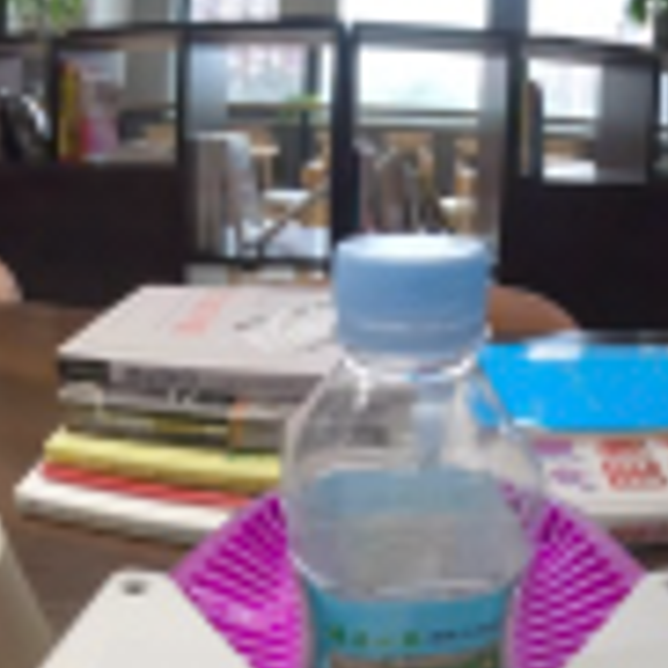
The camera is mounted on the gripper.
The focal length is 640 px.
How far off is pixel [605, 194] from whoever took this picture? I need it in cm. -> Around 141.7 centimeters
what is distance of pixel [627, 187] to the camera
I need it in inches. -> Around 55.5 inches
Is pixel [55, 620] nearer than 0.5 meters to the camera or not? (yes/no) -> Yes
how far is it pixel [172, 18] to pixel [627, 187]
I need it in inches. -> Around 217.7 inches
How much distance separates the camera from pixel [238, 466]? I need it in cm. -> Around 38.0 centimeters
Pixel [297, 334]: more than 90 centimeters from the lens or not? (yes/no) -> No
